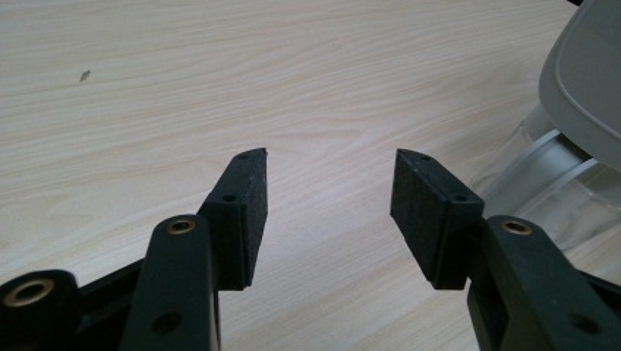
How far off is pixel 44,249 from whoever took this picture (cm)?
17.6 centimetres.
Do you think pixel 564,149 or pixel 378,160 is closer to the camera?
Pixel 564,149.
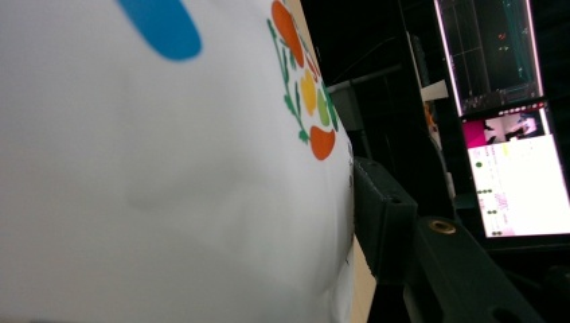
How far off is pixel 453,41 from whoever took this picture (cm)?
174.0 centimetres.
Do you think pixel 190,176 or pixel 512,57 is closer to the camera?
Pixel 190,176.
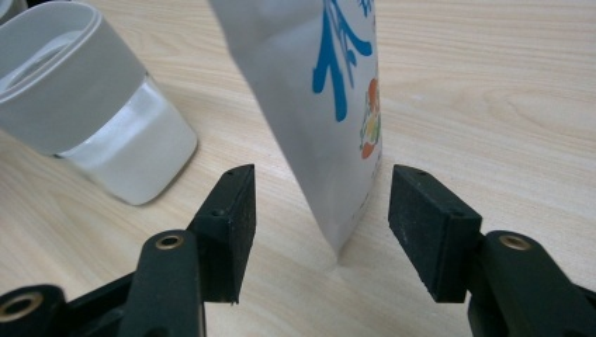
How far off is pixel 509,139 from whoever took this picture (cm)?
17.6 centimetres.
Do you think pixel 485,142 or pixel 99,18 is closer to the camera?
Pixel 99,18.
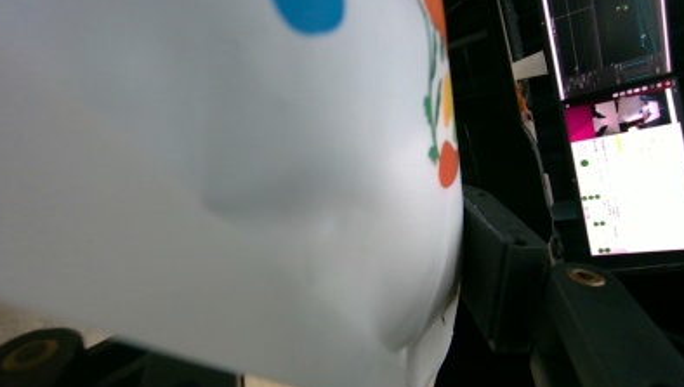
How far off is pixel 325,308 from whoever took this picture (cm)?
6.1 centimetres.
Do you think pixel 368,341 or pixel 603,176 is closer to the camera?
Pixel 368,341.
